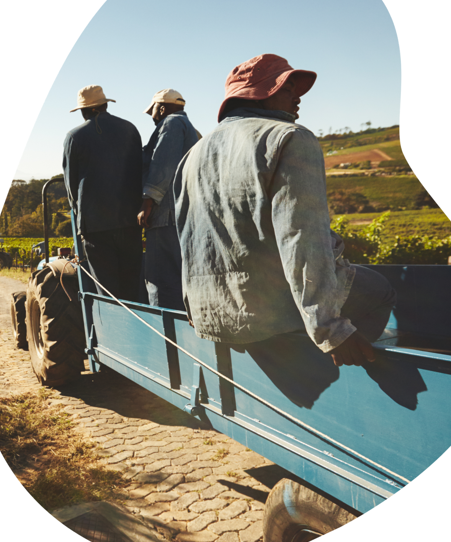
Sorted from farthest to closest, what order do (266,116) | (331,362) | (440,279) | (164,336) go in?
(440,279)
(164,336)
(266,116)
(331,362)

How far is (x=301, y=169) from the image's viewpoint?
121 cm

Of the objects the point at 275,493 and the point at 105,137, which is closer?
the point at 275,493

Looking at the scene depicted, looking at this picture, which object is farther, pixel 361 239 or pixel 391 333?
pixel 391 333

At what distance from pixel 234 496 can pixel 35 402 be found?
2.45ft

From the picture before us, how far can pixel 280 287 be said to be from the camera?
1.34 metres

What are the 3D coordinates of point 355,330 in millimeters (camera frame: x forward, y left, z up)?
(1111, -319, -146)

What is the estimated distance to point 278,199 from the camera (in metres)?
1.22

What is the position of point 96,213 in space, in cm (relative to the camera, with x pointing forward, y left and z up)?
(218, 62, 28)

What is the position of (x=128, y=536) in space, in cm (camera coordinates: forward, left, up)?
(127, 26, -72)

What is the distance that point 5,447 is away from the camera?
4.82 feet

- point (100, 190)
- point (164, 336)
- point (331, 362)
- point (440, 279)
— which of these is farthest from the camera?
point (440, 279)

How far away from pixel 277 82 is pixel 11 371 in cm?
134

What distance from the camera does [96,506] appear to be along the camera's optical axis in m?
1.33

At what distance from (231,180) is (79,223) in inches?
43.5

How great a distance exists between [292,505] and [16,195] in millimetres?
1305

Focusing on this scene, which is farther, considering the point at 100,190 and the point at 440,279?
the point at 440,279

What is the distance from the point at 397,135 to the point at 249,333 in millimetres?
723

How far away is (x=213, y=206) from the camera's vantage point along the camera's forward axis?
1457 millimetres

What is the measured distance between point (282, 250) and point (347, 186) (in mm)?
444

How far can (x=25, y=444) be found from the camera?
146 centimetres

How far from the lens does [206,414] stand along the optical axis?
1.64 m

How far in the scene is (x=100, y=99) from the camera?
149 cm
